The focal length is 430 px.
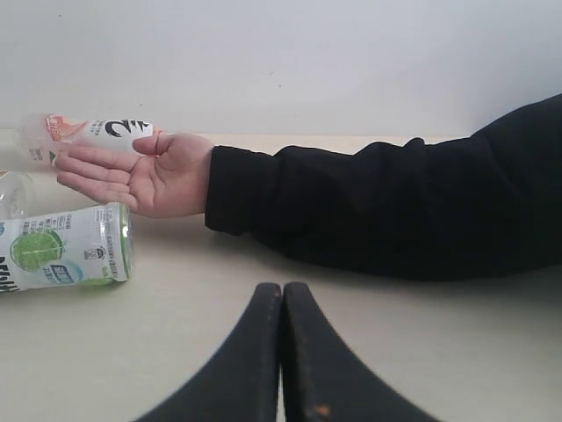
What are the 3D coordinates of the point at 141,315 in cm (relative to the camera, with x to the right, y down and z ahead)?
(-11.3, 9.9, 35.7)

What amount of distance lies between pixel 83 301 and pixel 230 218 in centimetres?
14.0

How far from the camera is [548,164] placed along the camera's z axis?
0.317 metres

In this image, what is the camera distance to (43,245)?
0.348 meters

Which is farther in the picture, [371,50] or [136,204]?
[371,50]

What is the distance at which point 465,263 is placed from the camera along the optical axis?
0.354 m

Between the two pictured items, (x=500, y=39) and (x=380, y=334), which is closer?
(x=380, y=334)

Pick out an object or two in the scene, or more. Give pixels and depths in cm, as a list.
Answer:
- lime bottle [61, 248]: 34.8 cm
- pink-white bottle [88, 134]: 52.6 cm

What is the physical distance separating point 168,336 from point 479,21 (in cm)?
59.1

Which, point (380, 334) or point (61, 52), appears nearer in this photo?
point (380, 334)

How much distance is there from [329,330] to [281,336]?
14mm

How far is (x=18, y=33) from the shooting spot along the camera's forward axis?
588 mm

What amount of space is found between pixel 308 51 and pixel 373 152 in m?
0.315

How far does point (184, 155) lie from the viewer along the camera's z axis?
0.380 m

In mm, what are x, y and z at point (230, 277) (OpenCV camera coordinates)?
(-45, 77, 402)

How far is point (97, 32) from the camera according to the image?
1.952ft

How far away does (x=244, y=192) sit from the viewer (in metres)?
0.369

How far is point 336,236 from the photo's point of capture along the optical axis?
14.49 inches
